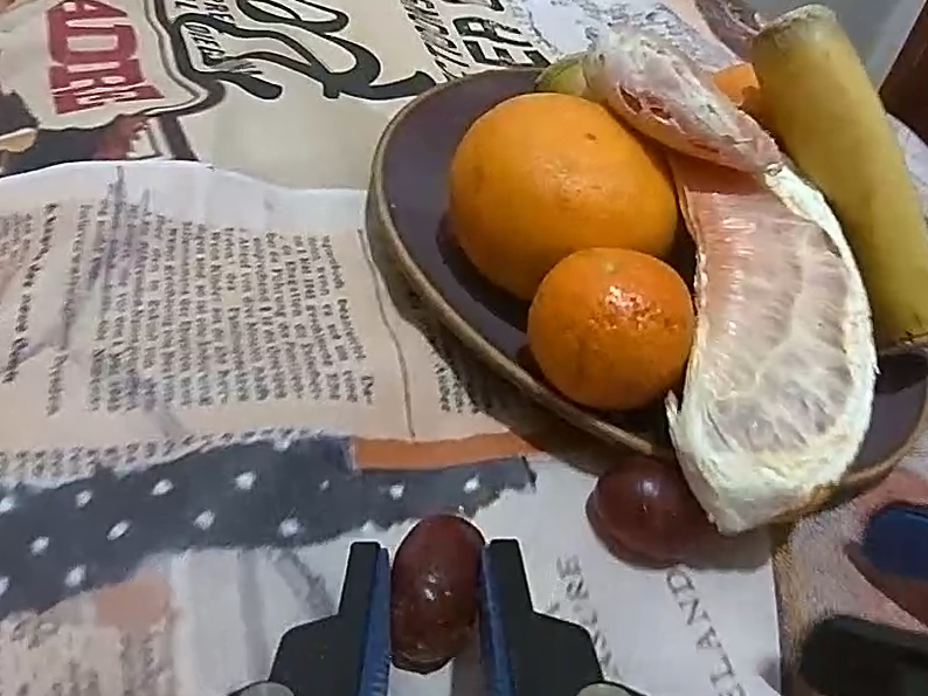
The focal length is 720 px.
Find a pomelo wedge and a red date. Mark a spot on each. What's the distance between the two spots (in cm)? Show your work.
Pomelo wedge: pixel (784, 378), depth ≈ 14.5 cm
Red date: pixel (434, 591), depth ≈ 11.7 cm
Gap across the image ≈ 8.4 cm
Depth gap = 14.5 − 11.7 = 2.8 cm
Straight-line distance = √(gap across the image² + depth gap²) = √(8.4² + 2.8²) = 8.9 cm
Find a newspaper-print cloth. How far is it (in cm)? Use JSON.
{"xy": [89, 331], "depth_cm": 15.0}
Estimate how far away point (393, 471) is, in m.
0.150
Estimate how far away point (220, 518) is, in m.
0.128
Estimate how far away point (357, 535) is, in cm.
13.8
